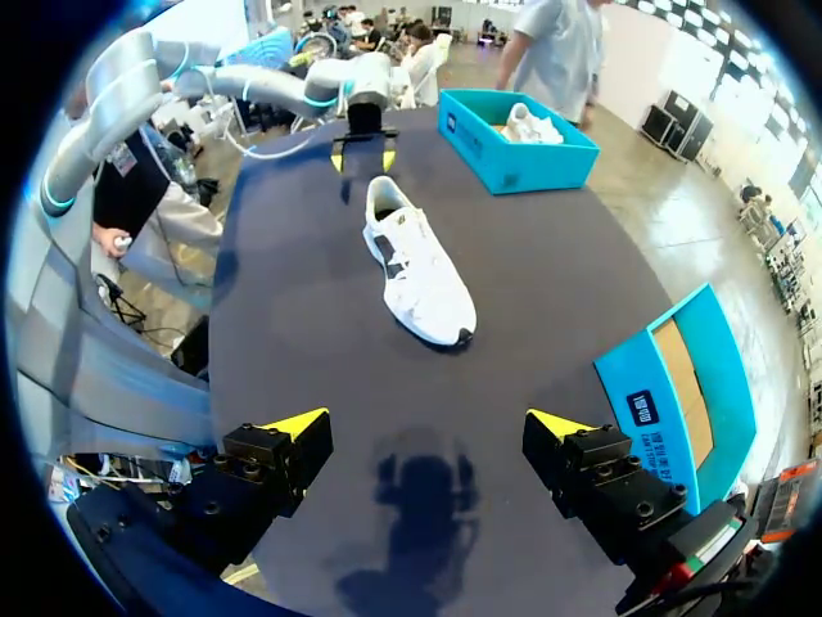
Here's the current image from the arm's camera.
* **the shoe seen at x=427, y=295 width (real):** 3.8 in.
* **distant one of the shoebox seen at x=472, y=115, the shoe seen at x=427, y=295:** The shoebox.
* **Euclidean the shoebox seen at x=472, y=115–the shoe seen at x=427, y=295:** 18.2 in.
